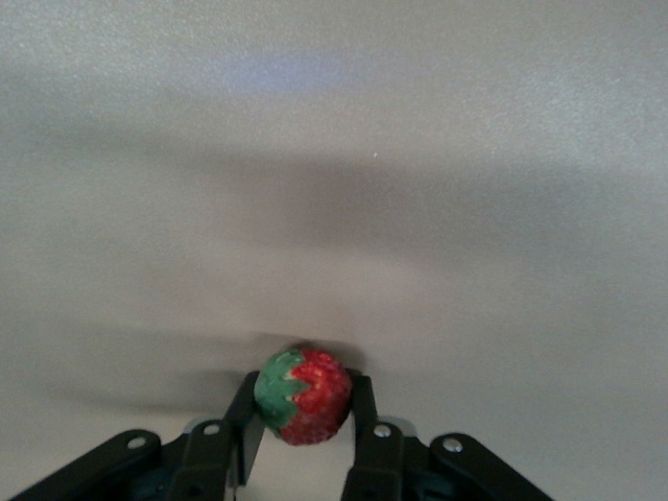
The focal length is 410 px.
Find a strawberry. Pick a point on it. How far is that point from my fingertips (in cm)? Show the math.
Where the fingertips would meet: at (310, 399), depth ≈ 16.4 cm
Strawberry: at (305, 385), depth ≈ 13.2 cm
Ahead = object depth - fingertip depth = 13.2 - 16.4 = -3.2 cm
Right of the fingertips ≈ 0.1 cm
Down from the fingertips ≈ -1.6 cm
Straight-line distance = sqrt(ahead^2 + right^2 + down^2) = sqrt((-3.2)^2 + 0.1^2 + (-1.6)^2) = 3.6 cm
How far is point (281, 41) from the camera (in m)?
0.117
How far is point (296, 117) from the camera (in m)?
0.124
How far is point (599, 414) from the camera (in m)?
0.165
